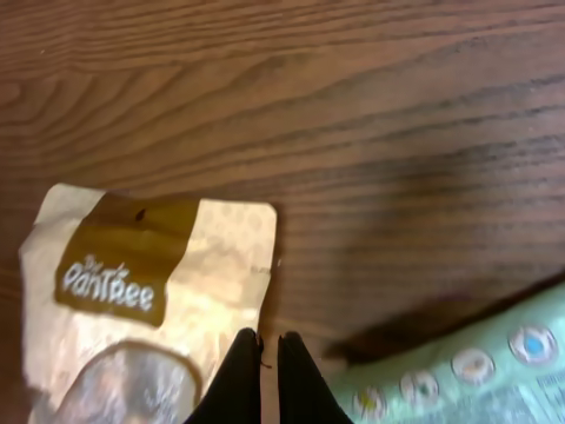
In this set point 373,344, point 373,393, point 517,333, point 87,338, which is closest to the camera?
point 517,333

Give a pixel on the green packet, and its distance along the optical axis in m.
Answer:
(507,360), 0.122 m

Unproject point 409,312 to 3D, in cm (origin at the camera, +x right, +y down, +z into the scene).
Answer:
(5.2, 4.1, 15.7)

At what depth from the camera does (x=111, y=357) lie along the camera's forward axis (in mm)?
182

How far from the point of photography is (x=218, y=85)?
0.617ft

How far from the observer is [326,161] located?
168mm

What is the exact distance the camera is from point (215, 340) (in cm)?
16.7

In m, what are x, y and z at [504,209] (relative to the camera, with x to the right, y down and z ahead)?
(0.083, -0.001, 0.142)

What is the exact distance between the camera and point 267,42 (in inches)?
6.97

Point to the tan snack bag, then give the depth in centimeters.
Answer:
[148,293], 17.6 centimeters

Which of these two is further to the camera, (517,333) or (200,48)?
(200,48)

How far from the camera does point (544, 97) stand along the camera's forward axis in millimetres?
136

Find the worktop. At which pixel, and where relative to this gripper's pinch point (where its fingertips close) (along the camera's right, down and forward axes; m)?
(438, 118), offset (0.062, -0.071, 0.055)

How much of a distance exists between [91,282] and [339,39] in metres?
0.163

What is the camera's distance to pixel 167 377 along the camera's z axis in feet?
0.572

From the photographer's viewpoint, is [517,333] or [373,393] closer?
[517,333]

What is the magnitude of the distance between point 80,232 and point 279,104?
125 millimetres

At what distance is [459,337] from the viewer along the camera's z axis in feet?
0.451

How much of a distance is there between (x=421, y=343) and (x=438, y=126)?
0.087 meters

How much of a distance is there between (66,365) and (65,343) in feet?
0.036
